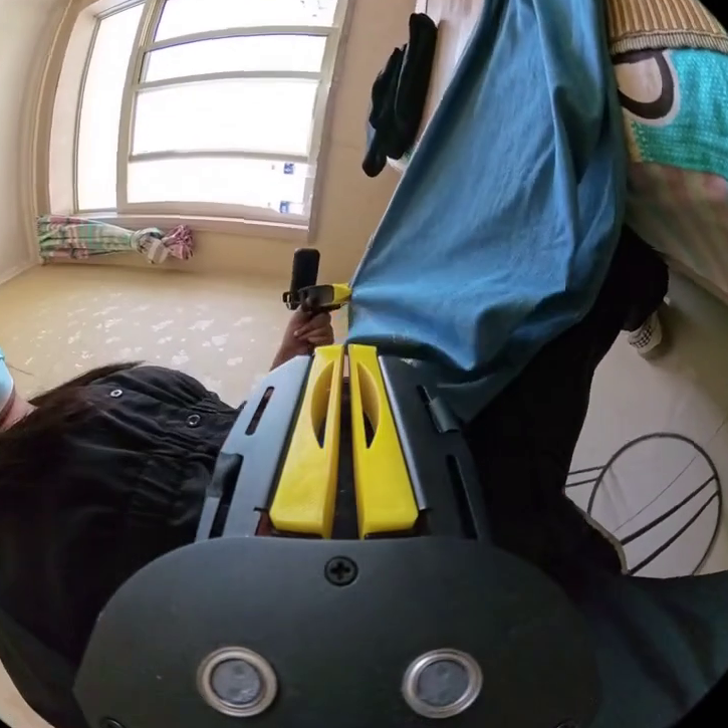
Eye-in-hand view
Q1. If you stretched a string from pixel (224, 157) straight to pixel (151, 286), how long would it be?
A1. The estimated distance from pixel (151, 286) to pixel (224, 157) is 81.1 cm.

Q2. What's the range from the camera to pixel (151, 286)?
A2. Measured from the camera, pixel (151, 286) is 111.2 cm away.

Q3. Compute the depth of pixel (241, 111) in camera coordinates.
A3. Relative to the camera, pixel (241, 111) sits at a depth of 102.9 cm.

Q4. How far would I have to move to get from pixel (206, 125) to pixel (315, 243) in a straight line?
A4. Between pixel (206, 125) and pixel (315, 243), the distance is 96.1 cm.

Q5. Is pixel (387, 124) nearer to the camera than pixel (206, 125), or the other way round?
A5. For pixel (206, 125) versus pixel (387, 124), closer to the camera is pixel (387, 124).

